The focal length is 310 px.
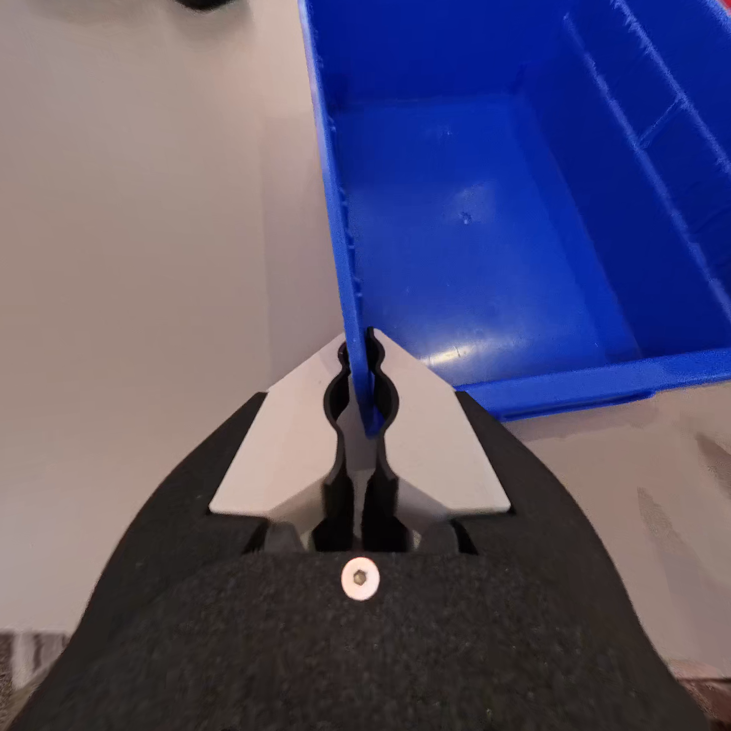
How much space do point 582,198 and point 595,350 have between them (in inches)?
4.67

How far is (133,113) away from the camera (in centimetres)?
25.2

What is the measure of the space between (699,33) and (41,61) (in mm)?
475

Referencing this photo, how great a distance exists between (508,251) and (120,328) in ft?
0.88

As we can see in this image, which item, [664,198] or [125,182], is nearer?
[664,198]

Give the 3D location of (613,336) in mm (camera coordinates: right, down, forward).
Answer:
(169, -20, 208)

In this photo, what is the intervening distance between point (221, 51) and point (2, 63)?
0.595 ft

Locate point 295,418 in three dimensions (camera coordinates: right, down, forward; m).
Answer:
(-0.020, 0.015, 0.086)

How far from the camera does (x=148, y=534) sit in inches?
2.33

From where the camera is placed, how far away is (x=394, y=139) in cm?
25.4

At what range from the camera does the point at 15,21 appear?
0.914ft

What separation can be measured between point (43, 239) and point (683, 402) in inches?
17.40

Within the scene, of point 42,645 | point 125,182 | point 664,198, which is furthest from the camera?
point 42,645

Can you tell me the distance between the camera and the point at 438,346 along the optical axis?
0.20 metres

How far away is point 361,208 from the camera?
0.760ft

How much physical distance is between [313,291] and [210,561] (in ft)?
0.58

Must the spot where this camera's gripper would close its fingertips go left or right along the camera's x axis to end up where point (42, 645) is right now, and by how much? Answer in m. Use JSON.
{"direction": "left", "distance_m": 0.345}

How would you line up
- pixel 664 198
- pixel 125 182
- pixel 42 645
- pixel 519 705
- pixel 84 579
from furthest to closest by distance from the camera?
pixel 42 645 → pixel 125 182 → pixel 664 198 → pixel 84 579 → pixel 519 705

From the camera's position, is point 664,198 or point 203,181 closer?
point 664,198

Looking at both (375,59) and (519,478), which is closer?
(519,478)

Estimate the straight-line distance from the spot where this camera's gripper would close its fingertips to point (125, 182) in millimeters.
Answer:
231

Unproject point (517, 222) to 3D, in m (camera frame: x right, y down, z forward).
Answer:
(0.116, -0.108, 0.233)

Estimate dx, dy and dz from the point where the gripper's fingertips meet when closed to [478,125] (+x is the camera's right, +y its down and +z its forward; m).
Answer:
(0.096, -0.190, 0.108)

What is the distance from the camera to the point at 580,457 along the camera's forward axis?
0.603ft

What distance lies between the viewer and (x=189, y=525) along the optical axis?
0.06 meters

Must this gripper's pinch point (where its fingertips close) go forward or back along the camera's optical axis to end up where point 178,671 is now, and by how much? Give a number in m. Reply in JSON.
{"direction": "back", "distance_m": 0.112}

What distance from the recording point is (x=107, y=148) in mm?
239
